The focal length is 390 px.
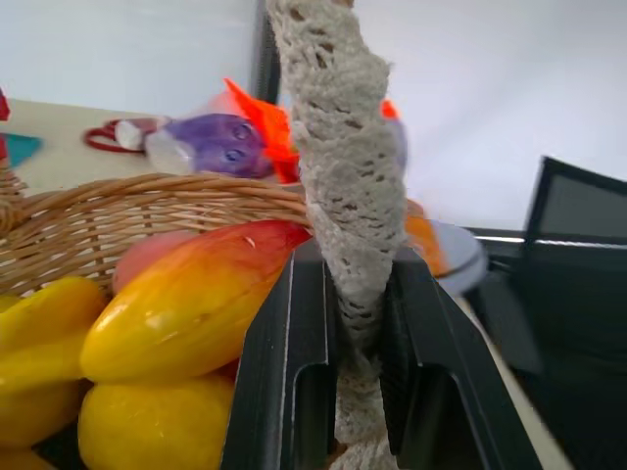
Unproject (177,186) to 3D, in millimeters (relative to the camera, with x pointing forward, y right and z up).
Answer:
(232, -78, 29)

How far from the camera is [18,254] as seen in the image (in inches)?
7.77

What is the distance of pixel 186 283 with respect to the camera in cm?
13.1

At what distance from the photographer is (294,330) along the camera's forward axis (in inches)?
2.36

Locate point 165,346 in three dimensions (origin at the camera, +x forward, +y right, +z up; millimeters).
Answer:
(126, -47, -37)

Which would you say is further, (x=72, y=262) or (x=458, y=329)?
(x=72, y=262)

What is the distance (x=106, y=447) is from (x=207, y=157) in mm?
335

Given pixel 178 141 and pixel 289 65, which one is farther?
pixel 178 141

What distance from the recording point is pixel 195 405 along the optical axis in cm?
13.1

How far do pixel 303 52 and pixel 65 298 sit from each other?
0.139m

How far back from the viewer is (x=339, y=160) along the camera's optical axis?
0.064 metres

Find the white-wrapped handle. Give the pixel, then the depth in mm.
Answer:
(343,195), 65 mm

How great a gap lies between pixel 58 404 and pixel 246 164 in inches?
12.81

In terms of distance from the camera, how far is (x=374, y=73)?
0.206ft

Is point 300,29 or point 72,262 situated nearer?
point 300,29

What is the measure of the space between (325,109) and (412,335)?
0.039 meters

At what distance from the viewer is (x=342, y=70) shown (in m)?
0.062

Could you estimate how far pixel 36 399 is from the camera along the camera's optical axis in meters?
0.135
